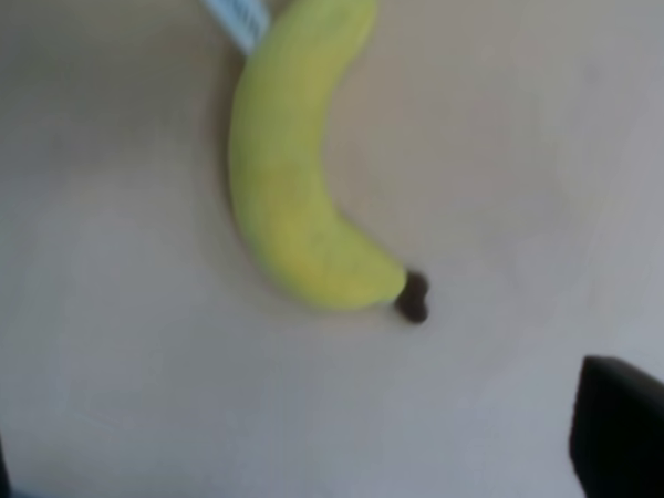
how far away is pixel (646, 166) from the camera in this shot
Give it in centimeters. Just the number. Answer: 36.5
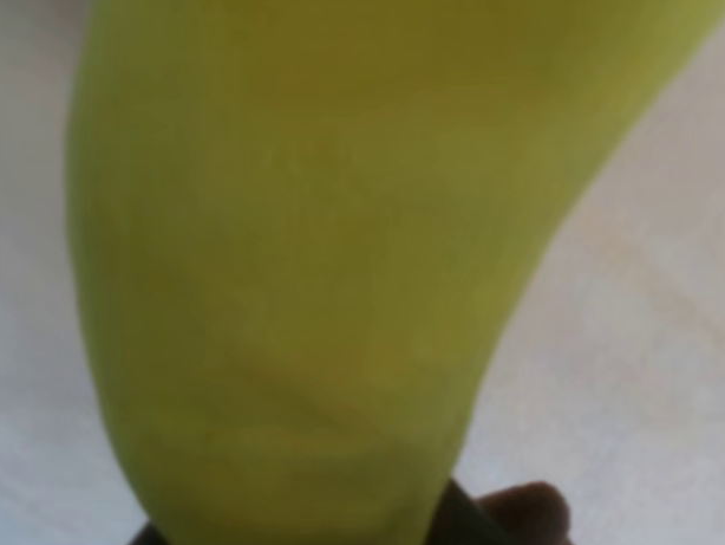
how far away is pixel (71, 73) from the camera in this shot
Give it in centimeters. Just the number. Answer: 15.8
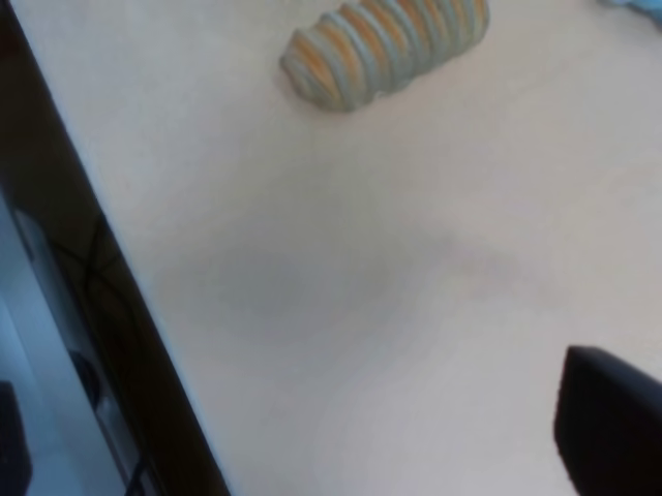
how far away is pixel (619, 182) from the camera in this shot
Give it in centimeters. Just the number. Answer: 38.0
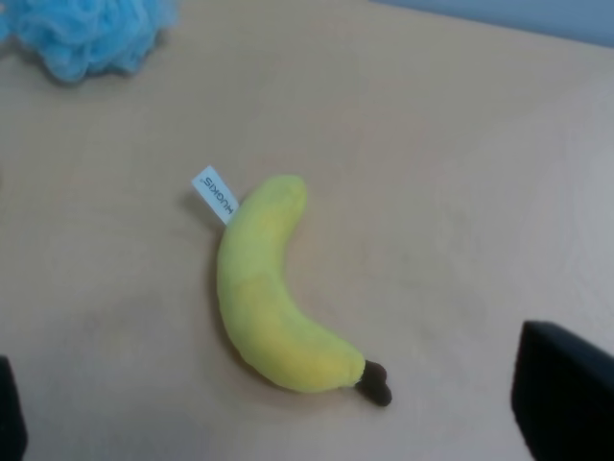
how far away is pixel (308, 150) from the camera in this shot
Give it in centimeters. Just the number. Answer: 46.7
